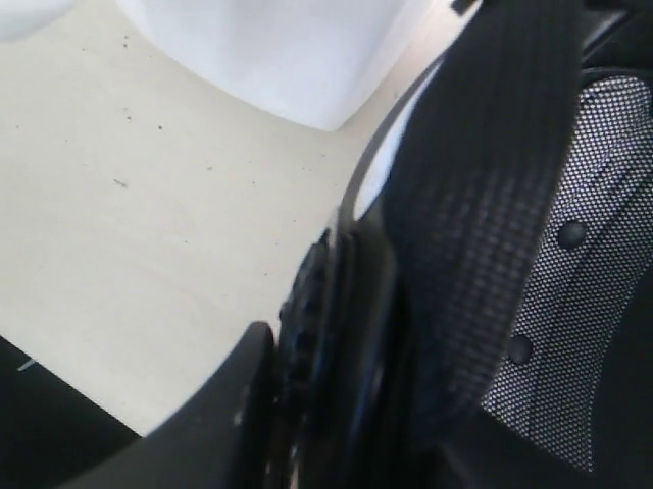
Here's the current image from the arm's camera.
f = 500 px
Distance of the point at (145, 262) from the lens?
roughly 31.2 centimeters

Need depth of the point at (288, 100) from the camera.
roughly 25.9 centimeters

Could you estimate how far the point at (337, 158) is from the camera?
roughly 29.6 centimeters

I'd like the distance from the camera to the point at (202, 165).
roughly 31.0 centimeters

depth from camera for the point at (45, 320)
roughly 32.2 centimeters

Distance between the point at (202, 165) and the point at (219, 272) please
roughly 6.7 centimeters

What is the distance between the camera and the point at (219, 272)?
roughly 30.3 centimeters

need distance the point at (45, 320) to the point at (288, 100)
roughly 21.2 centimeters

